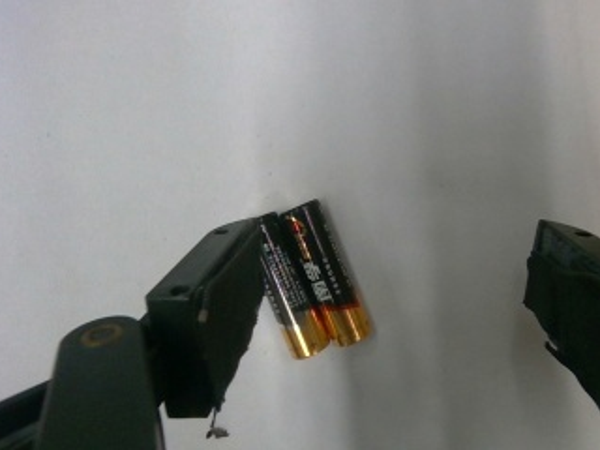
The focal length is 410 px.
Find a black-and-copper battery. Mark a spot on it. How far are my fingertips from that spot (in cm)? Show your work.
Where the fingertips would meet: pixel (385, 248), depth ≈ 11.2 cm
Black-and-copper battery: pixel (325, 274), depth ≈ 13.2 cm
Forward = object depth − fingertip depth = 13.2 − 11.2 = 2.0 cm
Right of the fingertips ≈ -1.8 cm
Down from the fingertips ≈ 1.0 cm
Total distance = √(forward² + right² + down²) = √(2.0² + (-1.8)² + 1.0²) = 2.9 cm
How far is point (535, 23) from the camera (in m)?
0.152
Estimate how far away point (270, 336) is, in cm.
14.5
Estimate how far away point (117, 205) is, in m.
0.137
